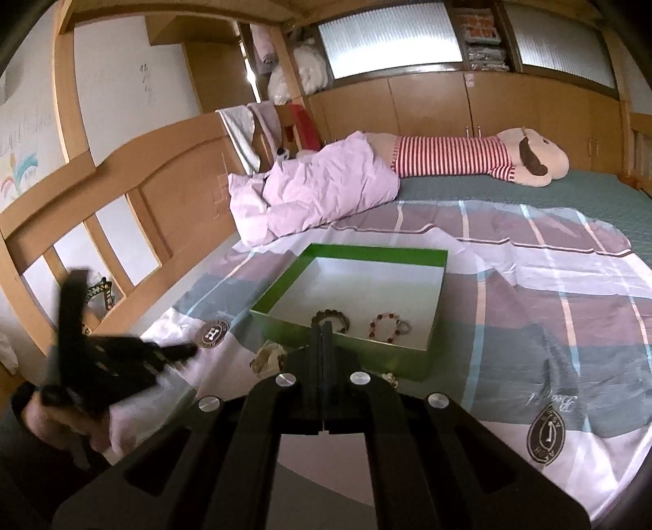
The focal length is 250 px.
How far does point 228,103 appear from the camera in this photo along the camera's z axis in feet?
6.624

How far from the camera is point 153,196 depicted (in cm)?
55.5

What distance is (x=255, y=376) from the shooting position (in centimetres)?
35.5

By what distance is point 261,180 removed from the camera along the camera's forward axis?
2.719ft

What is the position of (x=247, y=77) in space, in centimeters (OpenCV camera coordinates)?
(-84.7, -212.8, 215.6)

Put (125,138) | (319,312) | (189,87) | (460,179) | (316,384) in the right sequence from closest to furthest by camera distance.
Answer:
1. (316,384)
2. (319,312)
3. (460,179)
4. (125,138)
5. (189,87)

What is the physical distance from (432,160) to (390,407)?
1.053 m

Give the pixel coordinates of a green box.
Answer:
[351, 347]

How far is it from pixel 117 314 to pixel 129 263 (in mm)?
138

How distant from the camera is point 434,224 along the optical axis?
0.604 metres

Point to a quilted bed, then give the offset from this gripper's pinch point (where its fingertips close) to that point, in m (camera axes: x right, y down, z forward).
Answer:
(530, 310), offset (0.322, 0.033, 0.156)

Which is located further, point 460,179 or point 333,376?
point 460,179

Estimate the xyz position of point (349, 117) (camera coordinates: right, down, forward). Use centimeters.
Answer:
(14.3, -77.6, 114.6)

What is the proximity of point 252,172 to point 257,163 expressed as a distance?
0.137 ft

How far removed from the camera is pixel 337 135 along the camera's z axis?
1.239m

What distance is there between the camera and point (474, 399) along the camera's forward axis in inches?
9.11

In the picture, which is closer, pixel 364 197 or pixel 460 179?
pixel 364 197

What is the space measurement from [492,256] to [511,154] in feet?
2.070

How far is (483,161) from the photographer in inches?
31.07
